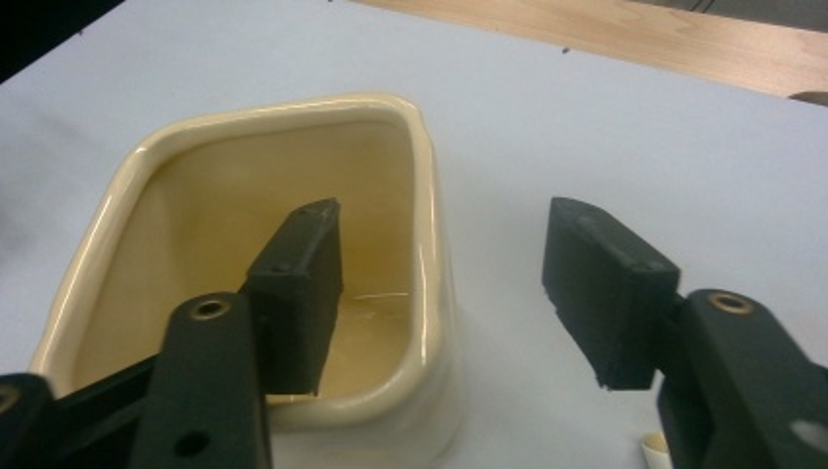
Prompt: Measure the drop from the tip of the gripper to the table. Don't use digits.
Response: eight centimetres

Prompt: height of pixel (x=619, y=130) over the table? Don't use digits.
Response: zero centimetres

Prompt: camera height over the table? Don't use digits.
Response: eighteen centimetres

